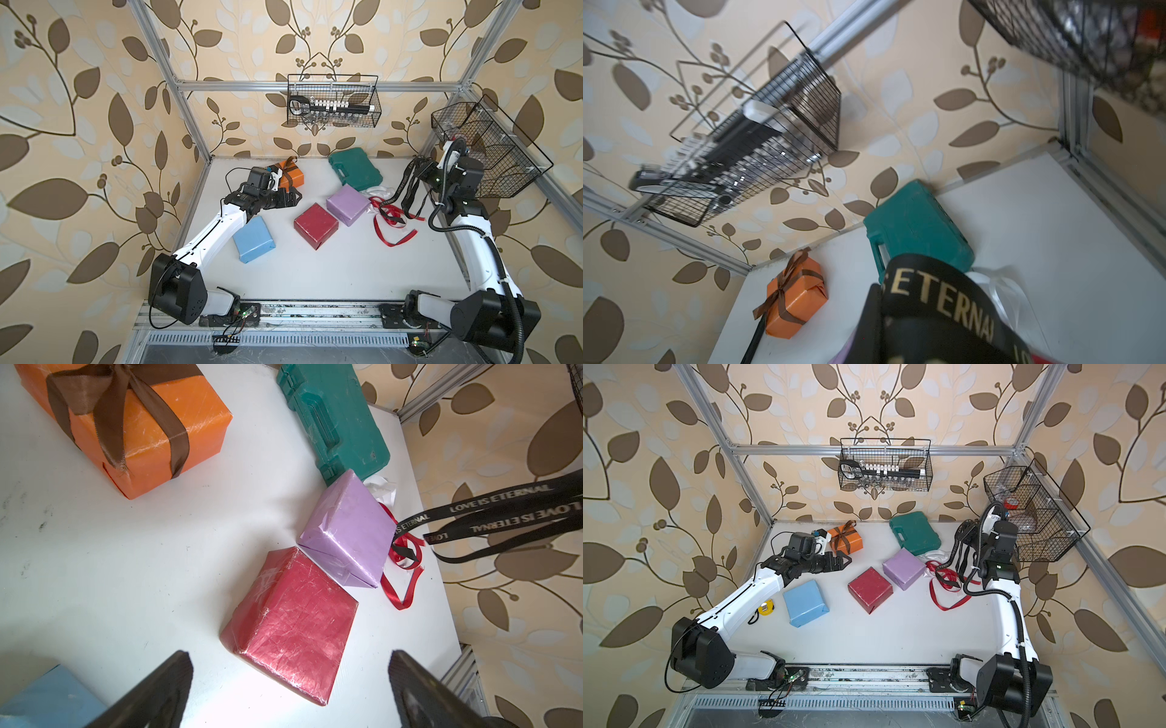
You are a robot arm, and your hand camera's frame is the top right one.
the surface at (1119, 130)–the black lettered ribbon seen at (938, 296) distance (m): 0.438
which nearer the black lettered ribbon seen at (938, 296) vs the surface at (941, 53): black lettered ribbon seen at (938, 296)
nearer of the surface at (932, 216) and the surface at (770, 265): surface at (932, 216)
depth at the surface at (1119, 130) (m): 0.316
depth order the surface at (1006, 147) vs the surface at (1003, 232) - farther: surface at (1006, 147)
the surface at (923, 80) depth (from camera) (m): 0.397
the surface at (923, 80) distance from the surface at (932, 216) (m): 0.267
